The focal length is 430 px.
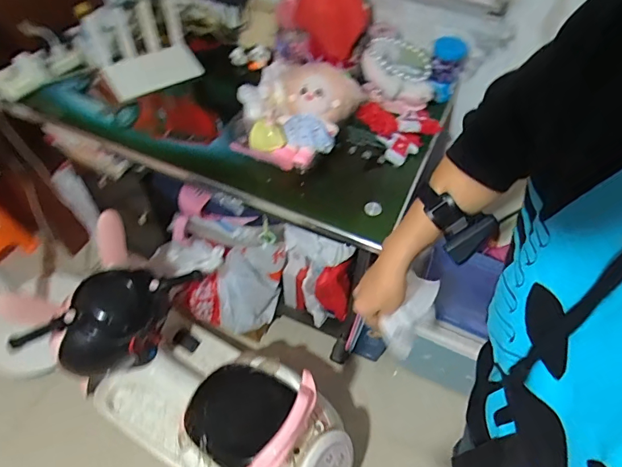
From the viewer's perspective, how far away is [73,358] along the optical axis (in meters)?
0.924

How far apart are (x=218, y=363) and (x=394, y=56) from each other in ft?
3.119

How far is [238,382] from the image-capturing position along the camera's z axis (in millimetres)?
994

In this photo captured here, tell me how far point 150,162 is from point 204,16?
530mm

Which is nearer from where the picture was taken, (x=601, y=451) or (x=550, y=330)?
(x=601, y=451)

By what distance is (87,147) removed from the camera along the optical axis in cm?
100.7

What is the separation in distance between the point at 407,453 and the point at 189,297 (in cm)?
74.3

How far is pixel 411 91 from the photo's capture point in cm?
90.8

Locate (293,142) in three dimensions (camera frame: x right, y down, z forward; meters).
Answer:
(-0.033, -0.176, 0.831)

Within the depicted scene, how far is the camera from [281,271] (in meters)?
1.243

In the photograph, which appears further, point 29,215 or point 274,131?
point 29,215

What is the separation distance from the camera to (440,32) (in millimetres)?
951

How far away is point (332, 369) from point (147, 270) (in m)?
0.633

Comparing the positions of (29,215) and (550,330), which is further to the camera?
(29,215)

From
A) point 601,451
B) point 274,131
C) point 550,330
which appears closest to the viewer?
point 601,451

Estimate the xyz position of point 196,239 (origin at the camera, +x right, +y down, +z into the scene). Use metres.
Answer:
(-0.344, 0.018, 1.289)

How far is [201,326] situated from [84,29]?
822mm

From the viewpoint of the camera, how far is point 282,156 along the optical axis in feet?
2.725

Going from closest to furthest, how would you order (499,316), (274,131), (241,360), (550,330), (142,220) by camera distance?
(550,330) → (499,316) → (274,131) → (241,360) → (142,220)

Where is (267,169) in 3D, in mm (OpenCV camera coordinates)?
(-88, -131, 875)

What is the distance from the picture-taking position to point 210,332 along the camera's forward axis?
49.98 inches

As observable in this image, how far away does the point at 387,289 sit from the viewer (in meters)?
0.561

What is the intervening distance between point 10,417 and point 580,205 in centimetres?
145.0
